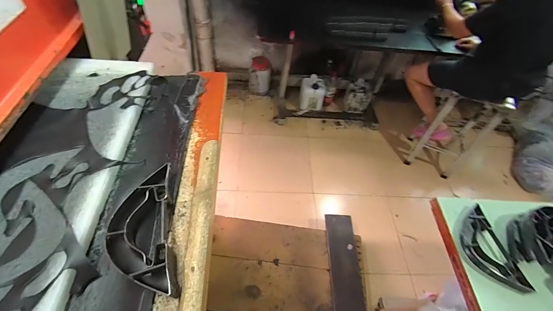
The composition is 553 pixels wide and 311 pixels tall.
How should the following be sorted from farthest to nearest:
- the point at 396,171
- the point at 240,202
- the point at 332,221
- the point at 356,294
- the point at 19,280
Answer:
the point at 396,171 → the point at 240,202 → the point at 332,221 → the point at 356,294 → the point at 19,280

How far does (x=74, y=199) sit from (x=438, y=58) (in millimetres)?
2136

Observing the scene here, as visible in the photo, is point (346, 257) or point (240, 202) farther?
point (240, 202)

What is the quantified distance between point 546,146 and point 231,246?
2384 millimetres

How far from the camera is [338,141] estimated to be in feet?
7.390

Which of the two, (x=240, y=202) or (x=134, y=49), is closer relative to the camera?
(x=134, y=49)

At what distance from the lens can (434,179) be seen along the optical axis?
6.688 ft

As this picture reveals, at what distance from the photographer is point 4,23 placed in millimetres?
579

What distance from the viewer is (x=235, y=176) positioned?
6.145 ft

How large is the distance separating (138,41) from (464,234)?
1329mm

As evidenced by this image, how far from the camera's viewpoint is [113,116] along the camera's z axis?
68.5 cm

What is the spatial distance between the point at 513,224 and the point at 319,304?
0.837m

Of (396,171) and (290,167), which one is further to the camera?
(396,171)

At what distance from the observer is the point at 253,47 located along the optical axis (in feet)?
6.792

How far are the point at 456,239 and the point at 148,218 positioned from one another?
0.898 meters

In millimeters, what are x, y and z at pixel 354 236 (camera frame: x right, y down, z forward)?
(428, 444, 1517)

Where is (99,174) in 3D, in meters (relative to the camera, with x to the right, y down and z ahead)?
(-0.375, 0.040, 0.585)

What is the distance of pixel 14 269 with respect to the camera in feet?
1.515

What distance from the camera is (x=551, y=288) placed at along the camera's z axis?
0.786 metres

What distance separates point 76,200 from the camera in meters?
0.538

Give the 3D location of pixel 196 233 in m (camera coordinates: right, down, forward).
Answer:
(-0.148, 0.144, 0.510)

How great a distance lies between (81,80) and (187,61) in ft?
4.574

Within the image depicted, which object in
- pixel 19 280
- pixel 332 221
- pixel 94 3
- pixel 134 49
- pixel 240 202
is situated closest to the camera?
pixel 19 280
